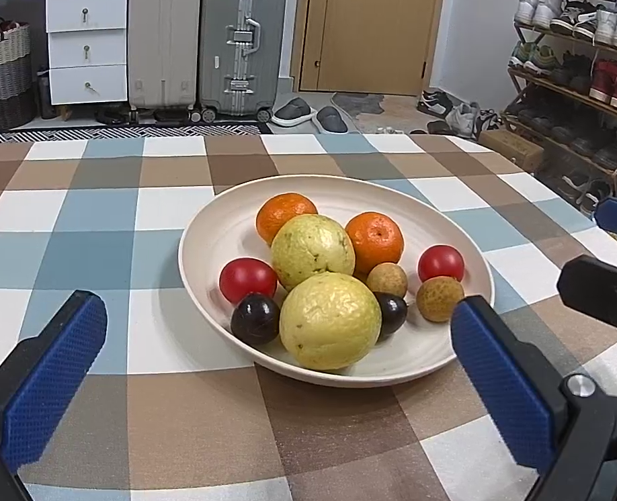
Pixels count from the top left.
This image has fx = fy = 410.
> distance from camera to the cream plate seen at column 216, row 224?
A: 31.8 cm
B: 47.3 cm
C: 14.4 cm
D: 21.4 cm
A
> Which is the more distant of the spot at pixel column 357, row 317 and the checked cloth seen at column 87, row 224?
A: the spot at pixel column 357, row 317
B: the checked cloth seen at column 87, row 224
B
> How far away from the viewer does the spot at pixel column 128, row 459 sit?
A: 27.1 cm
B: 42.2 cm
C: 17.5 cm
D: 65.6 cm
C
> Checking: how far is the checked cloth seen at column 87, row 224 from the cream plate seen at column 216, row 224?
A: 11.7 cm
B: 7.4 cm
A
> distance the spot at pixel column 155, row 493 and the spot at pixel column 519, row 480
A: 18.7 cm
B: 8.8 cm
A
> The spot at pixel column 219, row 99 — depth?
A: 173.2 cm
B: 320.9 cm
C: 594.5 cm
A
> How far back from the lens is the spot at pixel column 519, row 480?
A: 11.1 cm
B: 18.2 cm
B
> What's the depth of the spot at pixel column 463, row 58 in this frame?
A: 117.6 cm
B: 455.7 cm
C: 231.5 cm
C
